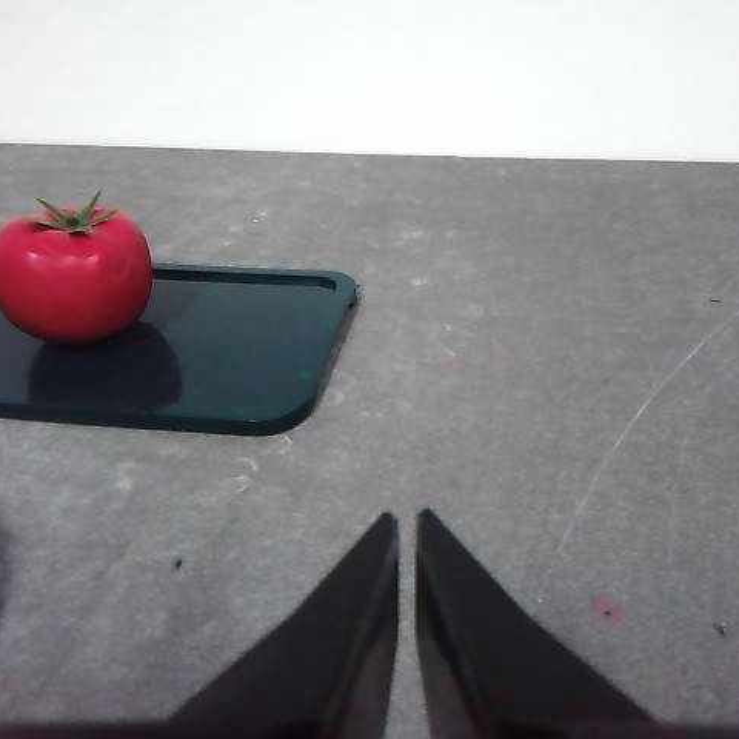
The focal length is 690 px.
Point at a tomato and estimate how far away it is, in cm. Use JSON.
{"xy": [68, 270], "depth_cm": 35.3}
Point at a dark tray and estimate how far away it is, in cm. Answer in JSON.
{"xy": [228, 353], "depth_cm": 38.2}
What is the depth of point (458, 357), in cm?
38.2
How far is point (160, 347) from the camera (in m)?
0.387
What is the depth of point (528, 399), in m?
0.349
